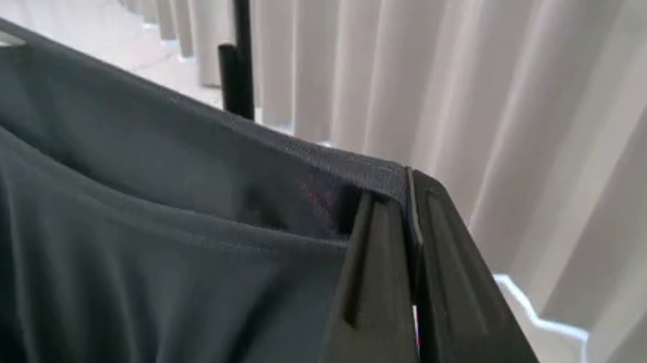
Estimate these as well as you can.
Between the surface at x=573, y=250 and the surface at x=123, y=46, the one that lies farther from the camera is the surface at x=123, y=46.
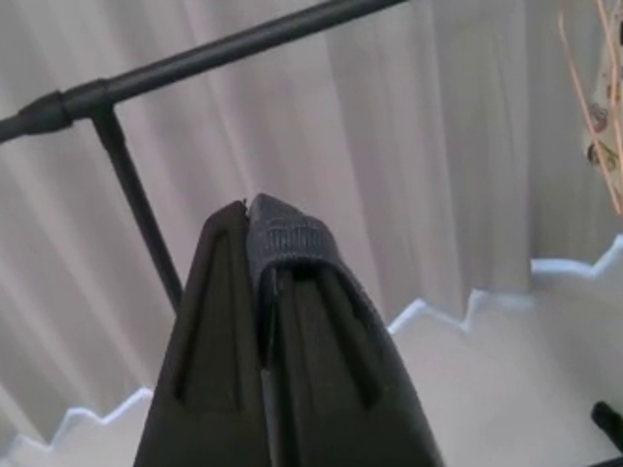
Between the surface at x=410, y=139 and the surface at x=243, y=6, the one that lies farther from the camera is the surface at x=410, y=139.
